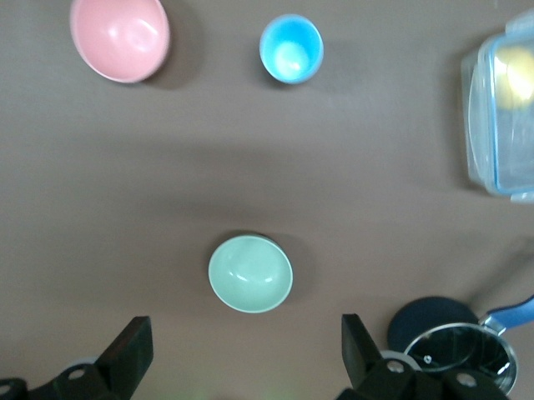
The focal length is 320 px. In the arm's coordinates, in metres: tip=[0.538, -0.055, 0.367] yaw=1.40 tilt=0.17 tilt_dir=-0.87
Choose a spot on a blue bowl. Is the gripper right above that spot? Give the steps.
Blue bowl: pixel (292, 49)
Going straight down, the gripper lands at: (285, 181)
Gap right in the image ≈ 0.012 m
Gap up in the image ≈ 0.196 m
Image right, in the arm's axes = (cos(yaw), sin(yaw)) = (cos(1.40), sin(1.40)) = (0.170, 0.985)
Image up, in the arm's axes = (-sin(yaw), cos(yaw)) = (-0.985, 0.170)
Move = gap right · image right + gap up · image up = 0.012 · (0.170, 0.985) + 0.196 · (-0.985, 0.170) = (-0.191, 0.045) m
Target = tip + move = (0.538, -0.055) + (-0.191, 0.045) = (0.347, -0.010) m
Distance to move = √((-0.191)² + 0.045²) = 0.196 m
Lined up (within 0.02 m)? 0.196 ≥ 0.02, so no
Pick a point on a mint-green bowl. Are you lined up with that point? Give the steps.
Mint-green bowl: pixel (251, 272)
Going straight down, the gripper lands at: (285, 181)
Gap right in the image ≈ -0.059 m
Gap up in the image ≈ -0.160 m
Image right, in the arm's axes = (cos(yaw), sin(yaw)) = (cos(1.40), sin(1.40)) = (0.170, 0.985)
Image up, in the arm's axes = (-sin(yaw), cos(yaw)) = (-0.985, 0.170)
Move = gap right · image right + gap up · image up = -0.059 · (0.170, 0.985) + (-0.160) · (-0.985, 0.170) = (0.148, -0.085) m
Target = tip + move = (0.538, -0.055) + (0.148, -0.085) = (0.686, -0.140) m
Distance to move = √(0.148² + (-0.085)²) = 0.171 m
Lined up (within 0.02 m)? 0.171 ≥ 0.02, so no
